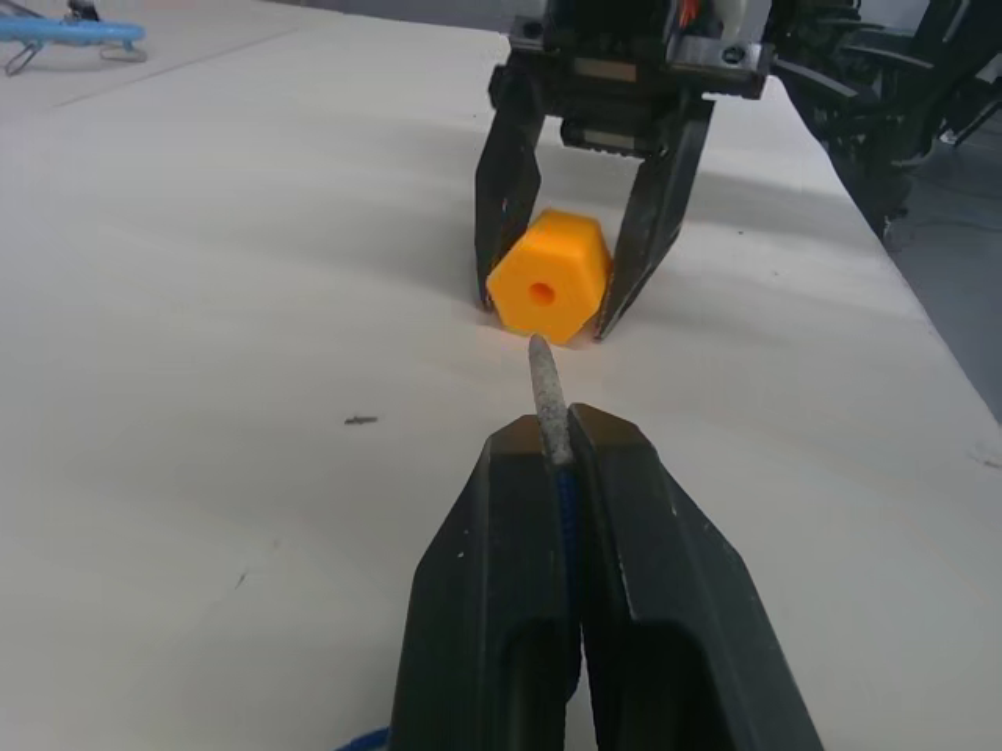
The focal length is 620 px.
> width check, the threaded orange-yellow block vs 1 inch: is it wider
yes
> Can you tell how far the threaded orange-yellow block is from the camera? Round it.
The depth is 8 inches.
